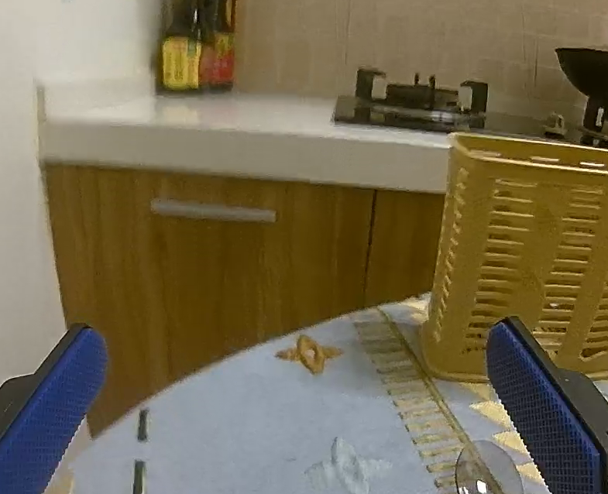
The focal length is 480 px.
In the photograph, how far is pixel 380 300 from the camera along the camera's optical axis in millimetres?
559

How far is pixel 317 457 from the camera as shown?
0.237 m

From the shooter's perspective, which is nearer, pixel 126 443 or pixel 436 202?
pixel 126 443

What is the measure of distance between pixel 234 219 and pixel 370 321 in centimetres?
22.7

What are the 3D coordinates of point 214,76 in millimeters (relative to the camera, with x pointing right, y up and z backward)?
(-173, 325, -859)

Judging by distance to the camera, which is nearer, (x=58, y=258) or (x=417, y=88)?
(x=58, y=258)

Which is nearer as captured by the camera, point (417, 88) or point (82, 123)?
point (82, 123)

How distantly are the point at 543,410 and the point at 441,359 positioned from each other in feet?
0.735

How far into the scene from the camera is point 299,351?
1.064 ft

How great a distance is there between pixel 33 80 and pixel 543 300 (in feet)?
1.835

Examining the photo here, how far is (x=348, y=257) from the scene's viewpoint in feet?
1.769

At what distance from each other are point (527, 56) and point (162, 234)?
2.980 ft

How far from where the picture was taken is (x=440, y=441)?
0.810 feet

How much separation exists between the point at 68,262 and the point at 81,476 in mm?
435

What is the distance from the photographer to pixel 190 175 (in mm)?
514

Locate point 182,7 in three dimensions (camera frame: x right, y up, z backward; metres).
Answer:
(-0.223, 0.433, -0.769)

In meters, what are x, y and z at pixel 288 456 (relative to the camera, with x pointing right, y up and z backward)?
(-0.008, -0.112, -0.237)

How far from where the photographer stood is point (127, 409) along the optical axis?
2.200 ft

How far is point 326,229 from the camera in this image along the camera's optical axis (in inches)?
20.74

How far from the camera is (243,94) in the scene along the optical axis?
3.080 feet

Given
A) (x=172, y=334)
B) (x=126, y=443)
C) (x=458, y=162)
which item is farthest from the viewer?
(x=172, y=334)

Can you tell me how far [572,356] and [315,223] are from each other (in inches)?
12.40

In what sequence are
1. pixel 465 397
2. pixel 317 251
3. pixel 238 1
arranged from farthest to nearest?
pixel 238 1
pixel 317 251
pixel 465 397
